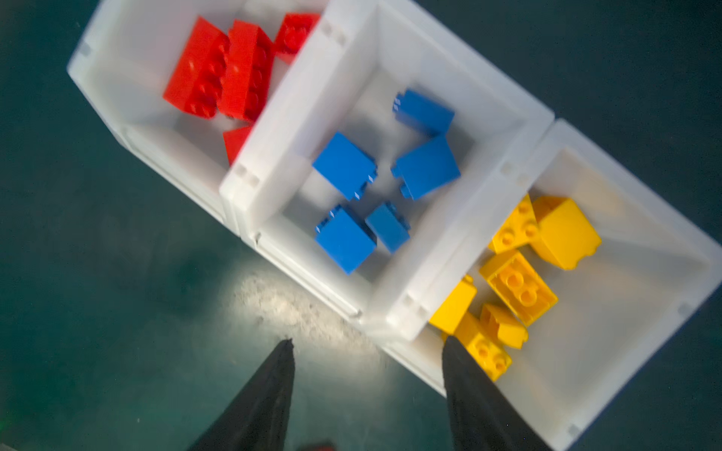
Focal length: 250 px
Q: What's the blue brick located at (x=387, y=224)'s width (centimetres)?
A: My estimate is 3.2 centimetres.
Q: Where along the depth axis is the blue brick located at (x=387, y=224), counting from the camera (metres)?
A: About 0.190 metres.
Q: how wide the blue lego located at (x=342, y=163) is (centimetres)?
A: 4.0 centimetres or so.
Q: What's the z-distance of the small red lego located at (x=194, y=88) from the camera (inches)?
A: Close to 7.5 inches.
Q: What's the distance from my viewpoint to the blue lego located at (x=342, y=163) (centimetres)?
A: Looks like 19.2 centimetres.
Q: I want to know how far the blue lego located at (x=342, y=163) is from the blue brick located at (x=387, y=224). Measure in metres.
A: It's about 0.055 metres.
